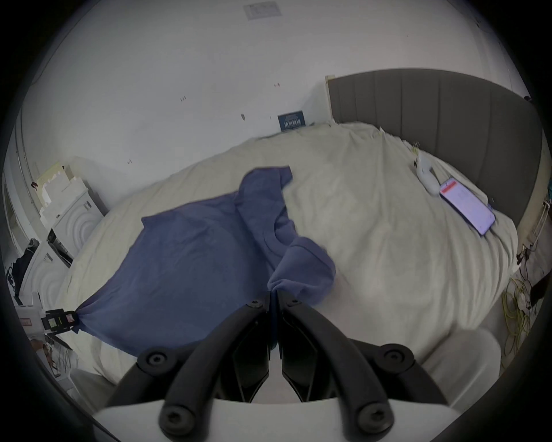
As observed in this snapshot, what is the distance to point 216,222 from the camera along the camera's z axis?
34.6 cm

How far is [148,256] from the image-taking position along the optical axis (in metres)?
0.33

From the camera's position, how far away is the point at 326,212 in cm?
30.7

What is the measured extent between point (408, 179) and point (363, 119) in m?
0.48

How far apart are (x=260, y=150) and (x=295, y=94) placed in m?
0.59

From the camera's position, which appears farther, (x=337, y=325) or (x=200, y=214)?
(x=200, y=214)

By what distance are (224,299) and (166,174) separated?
1243 millimetres

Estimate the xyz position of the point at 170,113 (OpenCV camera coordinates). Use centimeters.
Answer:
(-71.7, -73.6, 79.8)

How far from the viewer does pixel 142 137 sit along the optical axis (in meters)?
0.83

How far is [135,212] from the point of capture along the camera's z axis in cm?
61.8

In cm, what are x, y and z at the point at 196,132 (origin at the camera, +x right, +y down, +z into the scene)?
(-54.9, -61.1, 92.6)

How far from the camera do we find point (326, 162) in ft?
1.45

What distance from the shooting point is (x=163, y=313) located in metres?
0.21

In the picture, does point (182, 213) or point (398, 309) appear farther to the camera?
point (182, 213)

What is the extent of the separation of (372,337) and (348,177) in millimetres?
339

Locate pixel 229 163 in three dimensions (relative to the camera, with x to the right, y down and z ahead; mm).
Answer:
(-210, -259, 679)

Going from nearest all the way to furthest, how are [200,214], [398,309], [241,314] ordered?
[241,314]
[398,309]
[200,214]

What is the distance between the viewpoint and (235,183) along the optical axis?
0.49 metres

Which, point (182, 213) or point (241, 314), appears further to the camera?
point (182, 213)

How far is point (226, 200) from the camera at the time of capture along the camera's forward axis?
1.317 feet

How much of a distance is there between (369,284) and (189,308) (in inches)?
10.78

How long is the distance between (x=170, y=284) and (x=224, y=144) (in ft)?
3.35

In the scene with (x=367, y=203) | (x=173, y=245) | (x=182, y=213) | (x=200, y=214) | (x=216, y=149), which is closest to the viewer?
(x=367, y=203)
